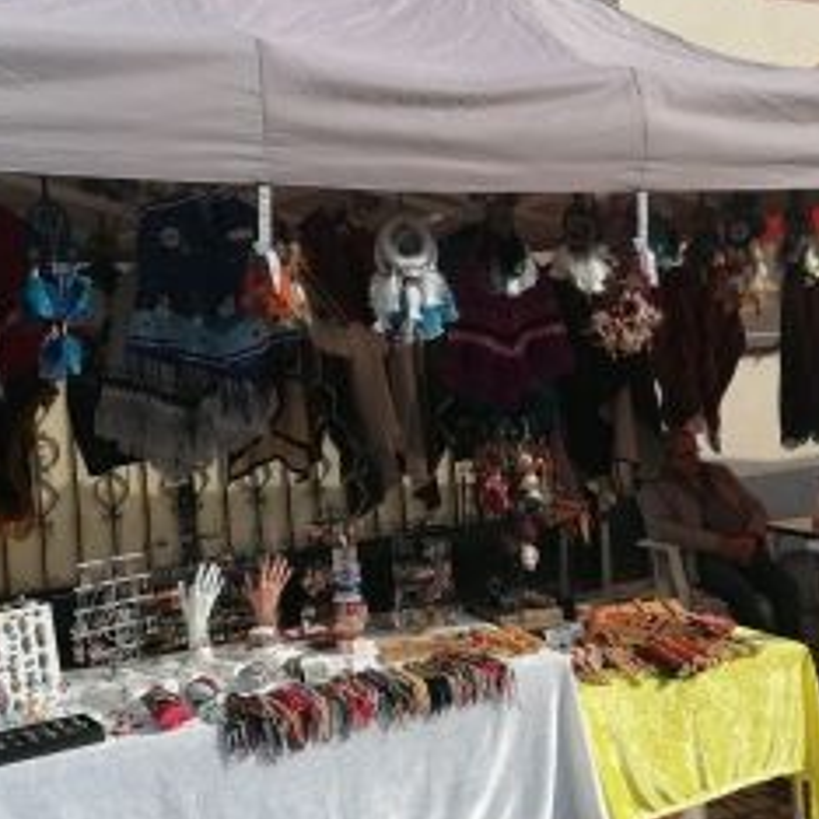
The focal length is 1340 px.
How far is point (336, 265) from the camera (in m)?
4.309
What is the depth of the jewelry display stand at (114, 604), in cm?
391.1
